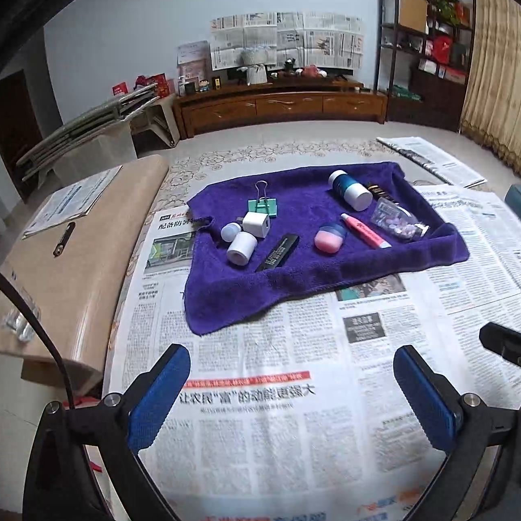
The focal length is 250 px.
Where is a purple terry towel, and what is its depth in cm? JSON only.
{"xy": [296, 278], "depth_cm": 25.9}
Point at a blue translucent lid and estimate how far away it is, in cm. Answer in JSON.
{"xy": [334, 228], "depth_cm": 31.2}
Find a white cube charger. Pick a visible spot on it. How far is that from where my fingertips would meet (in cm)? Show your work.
Where the fingertips would meet: at (291, 342), depth: about 13.1 cm
White cube charger: at (256, 224), depth: about 31.4 cm
Ahead = object depth - fingertip depth = 31.4 - 13.1 = 18.3 cm
Right of the fingertips: about -4.5 cm
Down from the fingertips: about -10.2 cm
Total distance = sqrt(ahead^2 + right^2 + down^2) = sqrt(18.3^2 + (-4.5)^2 + (-10.2)^2) = 21.4 cm
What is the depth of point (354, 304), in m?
0.269
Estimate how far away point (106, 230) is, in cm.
30.8
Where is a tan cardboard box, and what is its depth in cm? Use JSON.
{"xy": [81, 271], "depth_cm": 25.6}
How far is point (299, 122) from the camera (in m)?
1.839
